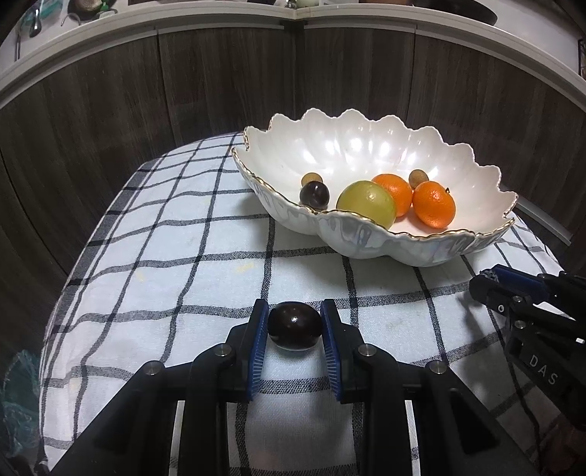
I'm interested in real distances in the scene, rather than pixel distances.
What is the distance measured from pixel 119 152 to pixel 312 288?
19.52 inches

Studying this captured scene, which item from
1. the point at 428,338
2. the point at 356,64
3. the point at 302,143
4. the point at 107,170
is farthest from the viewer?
the point at 356,64

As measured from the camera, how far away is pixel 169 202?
0.808 feet

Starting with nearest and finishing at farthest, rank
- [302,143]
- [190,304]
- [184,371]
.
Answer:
[184,371] → [190,304] → [302,143]

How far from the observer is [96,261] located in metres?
0.178

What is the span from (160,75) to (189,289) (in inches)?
19.37

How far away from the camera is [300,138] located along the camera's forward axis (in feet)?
0.954

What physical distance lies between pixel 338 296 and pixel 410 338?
6.0cm

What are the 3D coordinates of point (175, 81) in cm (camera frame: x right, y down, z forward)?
(-26.5, -35.7, 40.0)

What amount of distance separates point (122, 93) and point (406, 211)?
1.782 ft

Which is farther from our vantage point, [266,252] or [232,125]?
[232,125]

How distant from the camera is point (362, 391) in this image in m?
0.063

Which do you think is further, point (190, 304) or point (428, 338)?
point (190, 304)

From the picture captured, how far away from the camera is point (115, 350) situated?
4.58 inches

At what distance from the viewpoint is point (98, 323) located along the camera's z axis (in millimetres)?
129

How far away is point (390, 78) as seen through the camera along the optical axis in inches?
18.72

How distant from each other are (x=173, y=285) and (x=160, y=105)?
18.07 inches

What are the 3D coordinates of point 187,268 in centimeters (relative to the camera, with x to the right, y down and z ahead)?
(-8.5, 2.4, 17.8)

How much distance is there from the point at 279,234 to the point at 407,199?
122mm

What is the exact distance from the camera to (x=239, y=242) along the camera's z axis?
202 millimetres

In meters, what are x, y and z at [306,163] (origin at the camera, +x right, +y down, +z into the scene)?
(0.017, -0.095, 0.290)

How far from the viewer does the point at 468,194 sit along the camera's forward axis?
214mm

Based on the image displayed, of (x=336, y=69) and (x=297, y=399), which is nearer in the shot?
(x=297, y=399)
